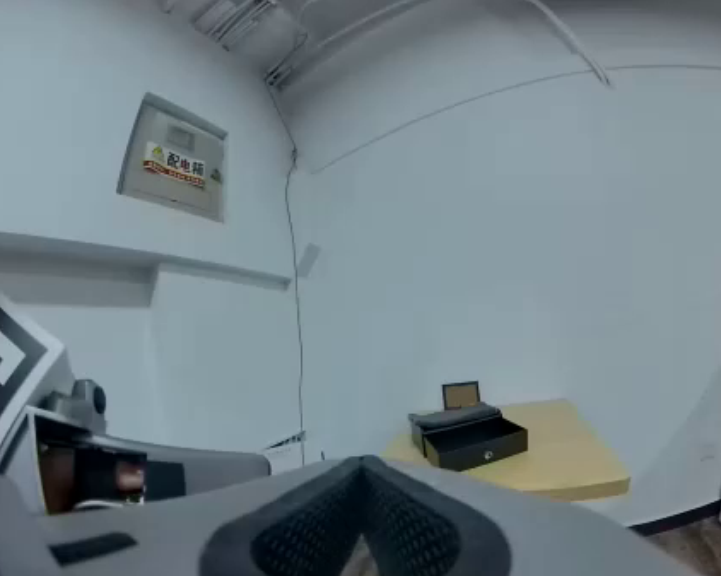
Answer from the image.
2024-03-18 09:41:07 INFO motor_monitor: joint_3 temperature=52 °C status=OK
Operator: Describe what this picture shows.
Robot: A wide-angle view of a white-walled room shows a light wooden table with a black drawer box and a small framed item, an electrical panel and cables on the walls, and dark gripper fingers at the bottom edge.
Operator: Need the farther of the surface at (299, 303) and the surface at (412, 183) from the camera.
Robot: The surface at (299, 303)
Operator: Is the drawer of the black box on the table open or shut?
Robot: The drawer is open.
Operator: Say the depth of the surface at (443, 281).
Robot: ~106.5 centimeters
Operator: The box near (467, 438) and the surface at (354, 306): distance?
Robot: ~79.8 centimeters
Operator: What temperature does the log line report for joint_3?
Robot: 52 °C
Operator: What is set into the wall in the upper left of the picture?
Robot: It is a grey electrical distribution box with a warning label on it.
Operator: What's the z-distance of the box near (467, 438) from the camera?
Robot: ~58.5 centimeters
